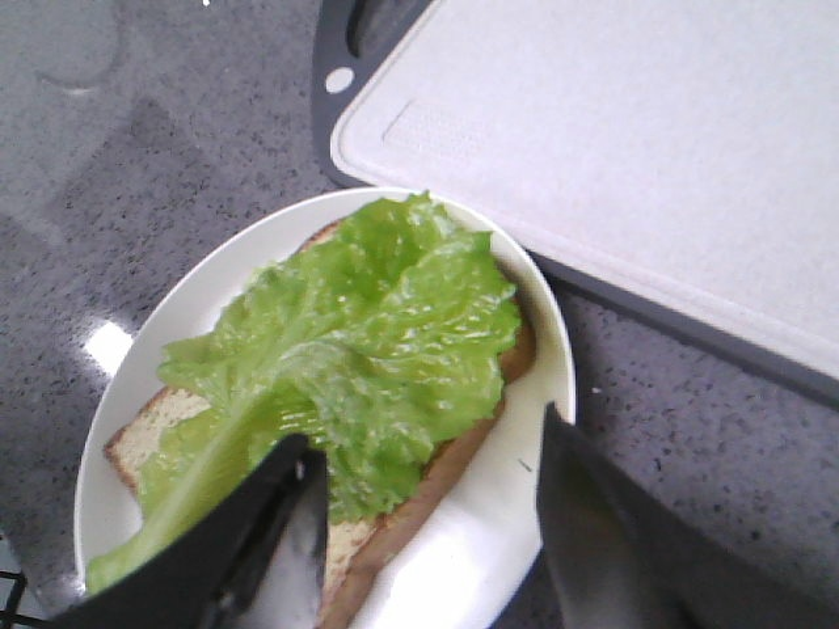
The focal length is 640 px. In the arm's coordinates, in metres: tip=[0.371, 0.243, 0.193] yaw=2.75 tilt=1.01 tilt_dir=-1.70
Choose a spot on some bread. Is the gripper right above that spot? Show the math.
Bread: at (362, 547)
Spot straight below the gripper: (529, 556)
Offset right in the image ≈ -0.047 m
Offset up in the image ≈ 0.007 m
Image right, in the arm's axes = (cos(yaw), sin(yaw)) = (cos(2.75), sin(2.75)) = (-0.924, 0.382)
Image up, in the arm's axes = (-sin(yaw), cos(yaw)) = (-0.382, -0.924)
Move = offset right · image right + offset up · image up = -0.047 · (-0.924, 0.382) + 0.007 · (-0.382, -0.924) = (0.041, -0.024) m
Goal = tip + move = (0.371, 0.243) + (0.041, -0.024) = (0.412, 0.219) m
Length of the move = √(0.041² + (-0.024)²) = 0.048 m
Lined up (within 0.02 m)? 0.048 ≥ 0.02, so no
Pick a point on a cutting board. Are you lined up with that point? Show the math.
Cutting board: at (650, 143)
Spot straight below the gripper: (529, 556)
Offset right in the image ≈ 0.056 m
Offset up in the image ≈ 0.136 m
Image right, in the arm's axes = (cos(yaw), sin(yaw)) = (cos(2.75), sin(2.75)) = (-0.924, 0.382)
Image up, in the arm's axes = (-sin(yaw), cos(yaw)) = (-0.382, -0.924)
Move = offset right · image right + offset up · image up = 0.056 · (-0.924, 0.382) + 0.136 · (-0.382, -0.924) = (-0.104, -0.104) m
Goal = tip + move = (0.371, 0.243) + (-0.104, -0.104) = (0.267, 0.139) m
Length of the move = √((-0.104)² + (-0.104)²) = 0.147 m
Lined up (within 0.02 m)? 0.147 ≥ 0.02, so no
